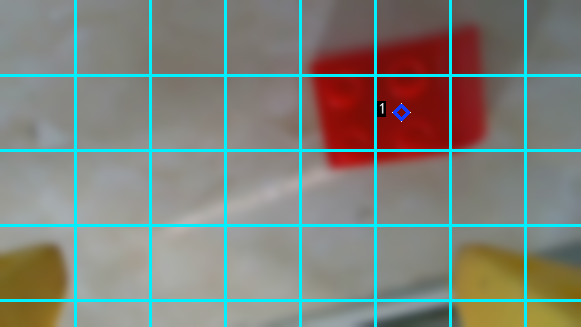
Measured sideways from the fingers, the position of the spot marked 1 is 0.038m to the right.
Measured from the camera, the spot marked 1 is 0.107m away.
